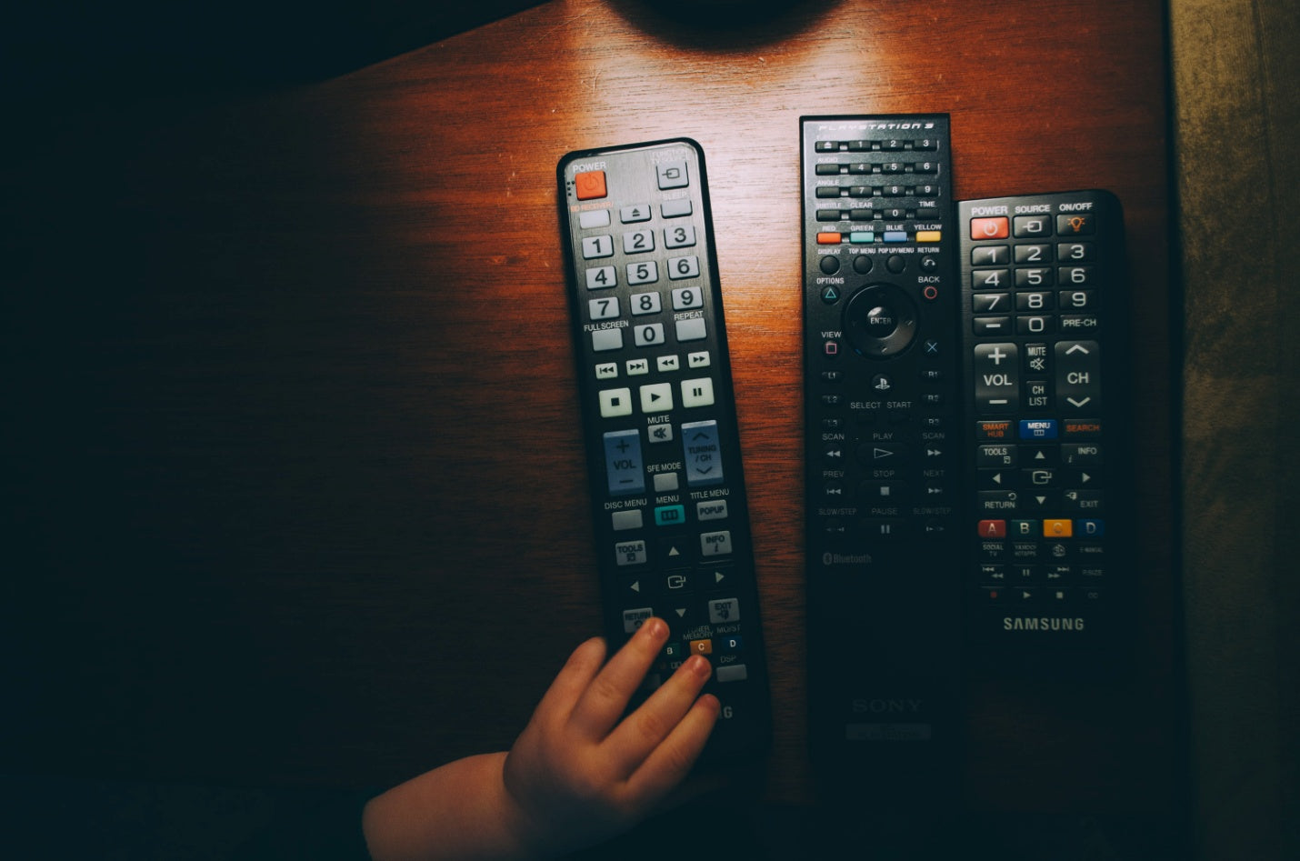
width check, the remote control @ (885, 453) vs 30 mm: is it wider
1) Yes 2) No
1) Yes
depth of the remote control @ (885, 453)
1) 528 mm 2) 278 mm
2) 278 mm
